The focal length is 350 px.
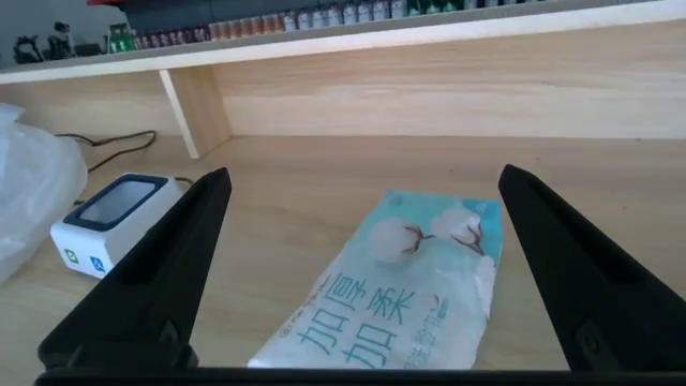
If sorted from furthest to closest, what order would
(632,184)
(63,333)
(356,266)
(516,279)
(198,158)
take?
(198,158)
(632,184)
(516,279)
(356,266)
(63,333)

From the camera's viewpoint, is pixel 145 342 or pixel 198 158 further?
pixel 198 158

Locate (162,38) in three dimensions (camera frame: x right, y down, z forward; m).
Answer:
(-1.110, -0.962, 2.163)

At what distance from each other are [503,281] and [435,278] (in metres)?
0.096

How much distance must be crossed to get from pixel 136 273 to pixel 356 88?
0.487 metres

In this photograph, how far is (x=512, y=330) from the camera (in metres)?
0.252

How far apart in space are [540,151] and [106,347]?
19.31 inches

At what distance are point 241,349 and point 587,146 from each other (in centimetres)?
45.9

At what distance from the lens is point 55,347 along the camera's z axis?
0.199 ft

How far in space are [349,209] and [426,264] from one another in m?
0.178

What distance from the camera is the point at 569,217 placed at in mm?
91

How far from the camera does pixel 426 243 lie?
0.823ft

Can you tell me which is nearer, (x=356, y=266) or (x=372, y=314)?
(x=372, y=314)

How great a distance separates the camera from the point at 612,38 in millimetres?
390

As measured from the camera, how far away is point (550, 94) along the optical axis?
0.444m

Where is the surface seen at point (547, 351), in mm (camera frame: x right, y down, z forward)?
(141, 108, 238)

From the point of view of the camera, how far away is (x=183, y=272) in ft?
0.273

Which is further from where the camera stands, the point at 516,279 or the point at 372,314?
the point at 516,279

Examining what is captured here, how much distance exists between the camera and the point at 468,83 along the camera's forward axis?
46.7 centimetres

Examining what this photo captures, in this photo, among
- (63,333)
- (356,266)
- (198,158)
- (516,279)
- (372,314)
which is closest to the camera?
(63,333)

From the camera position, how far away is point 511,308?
0.267 m

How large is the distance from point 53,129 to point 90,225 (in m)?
0.752

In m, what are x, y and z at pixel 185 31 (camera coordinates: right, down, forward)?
(-0.943, -0.981, 2.118)
